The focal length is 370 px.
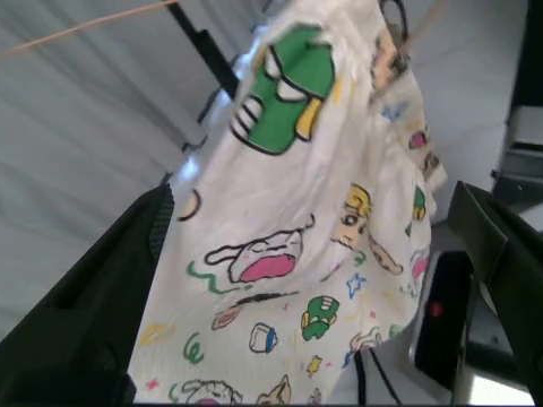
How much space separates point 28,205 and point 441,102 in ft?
4.668

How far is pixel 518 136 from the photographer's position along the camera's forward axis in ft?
1.348

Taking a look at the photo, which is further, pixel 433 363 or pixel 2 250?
pixel 2 250

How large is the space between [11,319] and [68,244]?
28.5cm

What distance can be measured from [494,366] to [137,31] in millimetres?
1396

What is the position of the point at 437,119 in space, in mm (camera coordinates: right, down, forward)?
(583, -296, 1262)

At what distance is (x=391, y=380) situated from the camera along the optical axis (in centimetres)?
77.1

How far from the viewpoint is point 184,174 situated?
1.570 meters

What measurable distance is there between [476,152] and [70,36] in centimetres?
130.6

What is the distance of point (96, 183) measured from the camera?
1356mm

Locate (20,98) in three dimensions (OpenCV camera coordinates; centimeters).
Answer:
(-73.5, -30.8, 109.1)

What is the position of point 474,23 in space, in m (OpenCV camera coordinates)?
(0.787, -0.699, 1.379)

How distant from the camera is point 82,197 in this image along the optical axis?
1.318 metres

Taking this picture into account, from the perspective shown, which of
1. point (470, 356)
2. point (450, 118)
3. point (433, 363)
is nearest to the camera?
point (470, 356)

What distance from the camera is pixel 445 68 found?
1.342 meters

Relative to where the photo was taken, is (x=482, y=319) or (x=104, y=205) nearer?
(x=482, y=319)

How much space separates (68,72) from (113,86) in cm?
14.2

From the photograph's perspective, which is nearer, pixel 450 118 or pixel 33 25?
pixel 33 25

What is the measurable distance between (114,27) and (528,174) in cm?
121.5

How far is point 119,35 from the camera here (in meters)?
1.183

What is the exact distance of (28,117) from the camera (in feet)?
3.686

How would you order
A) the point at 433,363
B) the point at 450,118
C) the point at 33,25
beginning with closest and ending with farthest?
the point at 433,363 → the point at 33,25 → the point at 450,118

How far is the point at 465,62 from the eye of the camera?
1.319m
